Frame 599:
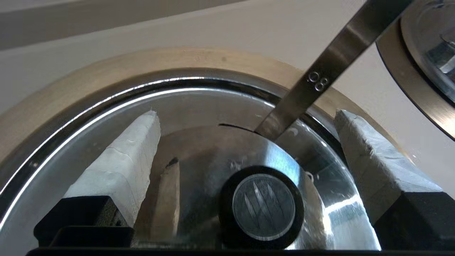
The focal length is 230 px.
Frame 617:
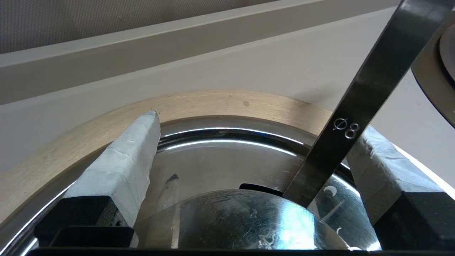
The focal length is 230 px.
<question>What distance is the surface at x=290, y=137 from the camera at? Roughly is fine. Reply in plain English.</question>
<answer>About 5 in.</answer>
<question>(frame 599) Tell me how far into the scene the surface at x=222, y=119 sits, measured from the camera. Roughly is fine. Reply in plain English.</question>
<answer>Approximately 6 in.</answer>
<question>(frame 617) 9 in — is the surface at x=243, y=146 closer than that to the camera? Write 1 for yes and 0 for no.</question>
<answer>1</answer>
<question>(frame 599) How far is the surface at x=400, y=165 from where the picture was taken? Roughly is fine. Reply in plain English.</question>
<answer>I'd estimate 3 in.</answer>
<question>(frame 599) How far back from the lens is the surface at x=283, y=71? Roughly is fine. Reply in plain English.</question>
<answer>Depth: 7 in.</answer>
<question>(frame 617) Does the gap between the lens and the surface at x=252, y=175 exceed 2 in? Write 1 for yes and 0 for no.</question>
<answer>1</answer>
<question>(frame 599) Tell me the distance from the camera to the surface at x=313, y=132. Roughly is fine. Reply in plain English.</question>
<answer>6 in.</answer>
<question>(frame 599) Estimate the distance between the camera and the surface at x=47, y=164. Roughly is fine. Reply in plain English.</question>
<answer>The camera is 5 in from the surface at x=47, y=164.</answer>
